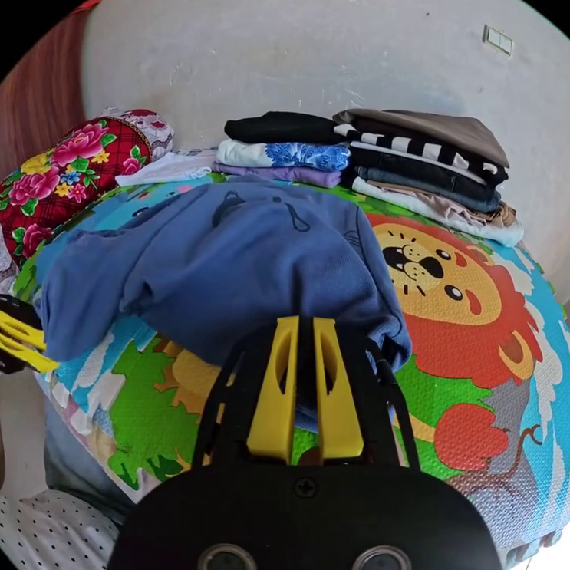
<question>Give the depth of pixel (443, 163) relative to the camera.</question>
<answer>0.334 m</answer>
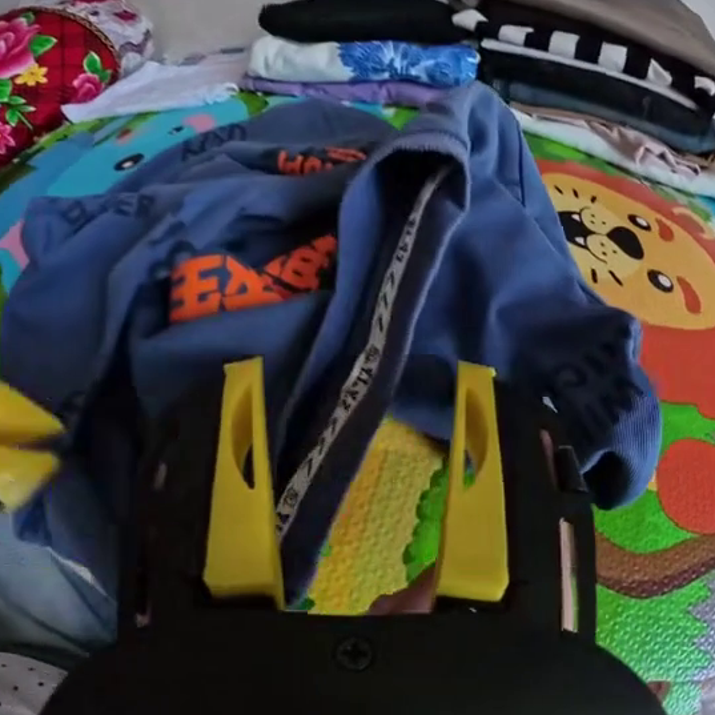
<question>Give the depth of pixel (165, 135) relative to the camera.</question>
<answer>0.454 m</answer>
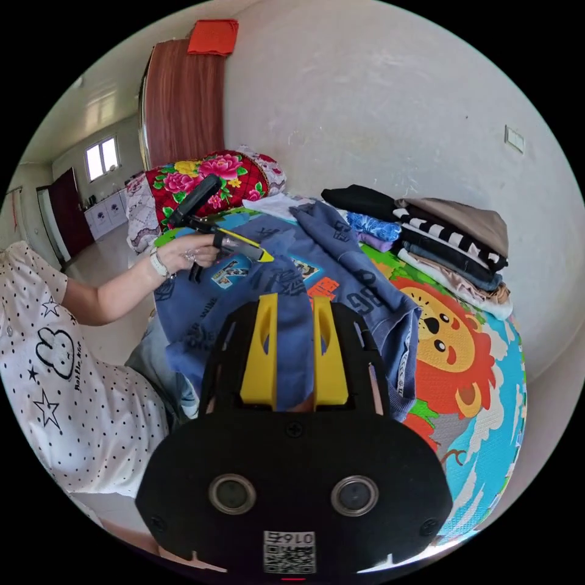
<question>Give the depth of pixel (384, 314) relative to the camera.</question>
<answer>0.319 m</answer>
